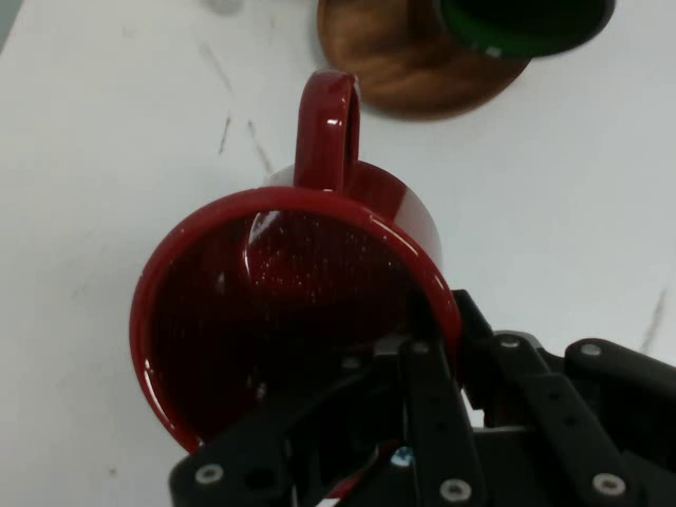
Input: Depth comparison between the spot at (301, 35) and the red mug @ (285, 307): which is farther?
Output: The spot at (301, 35).
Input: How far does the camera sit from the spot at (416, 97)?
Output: 0.415 meters.
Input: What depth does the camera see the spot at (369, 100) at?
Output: 0.416 meters.
